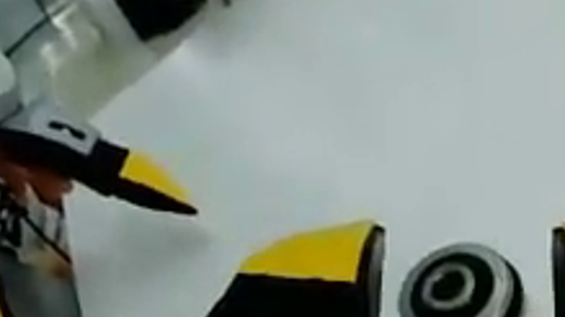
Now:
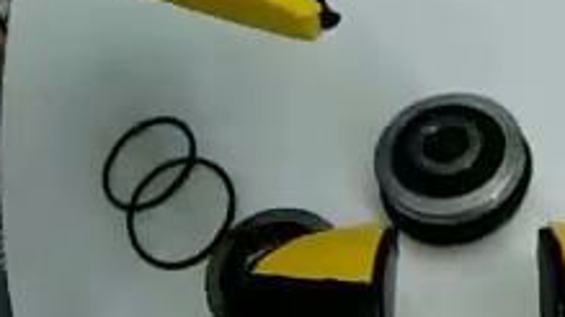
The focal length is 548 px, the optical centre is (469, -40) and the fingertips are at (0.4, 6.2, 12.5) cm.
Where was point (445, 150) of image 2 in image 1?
[449, 291]
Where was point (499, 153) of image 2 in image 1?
[490, 284]
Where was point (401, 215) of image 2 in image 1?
out of view
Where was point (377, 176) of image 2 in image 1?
out of view
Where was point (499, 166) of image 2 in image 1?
[492, 294]
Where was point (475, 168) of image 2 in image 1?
[474, 300]
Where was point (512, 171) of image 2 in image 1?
[504, 295]
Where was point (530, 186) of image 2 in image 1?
[524, 302]
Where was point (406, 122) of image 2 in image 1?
[417, 276]
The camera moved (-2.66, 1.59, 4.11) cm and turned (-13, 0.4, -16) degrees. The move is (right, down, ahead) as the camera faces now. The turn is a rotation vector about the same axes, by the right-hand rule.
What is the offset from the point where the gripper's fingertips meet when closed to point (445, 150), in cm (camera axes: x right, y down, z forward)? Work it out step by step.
In image 1: (449, 291)
Lens distortion: too large to triangulate
Estimated depth ~ 13.8 cm
Right of the camera ~ -0.6 cm
Down from the camera ~ 5.0 cm
Offset = (right, down, depth) - fingertips = (-0.6, 5.0, 13.8) - (0.4, 6.2, 12.5) = (-1.0, -1.2, 1.3) cm
Between the fingers? maybe
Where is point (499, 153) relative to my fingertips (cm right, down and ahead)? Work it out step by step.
In image 1: (490, 284)
Lens distortion: too large to triangulate
Estimated depth ~ 13.6 cm
Right of the camera ~ 0.8 cm
Down from the camera ~ 5.0 cm
Offset = (right, down, depth) - fingertips = (0.8, 5.0, 13.6) - (0.4, 6.2, 12.5) = (0.4, -1.2, 1.1) cm
Between the fingers? maybe
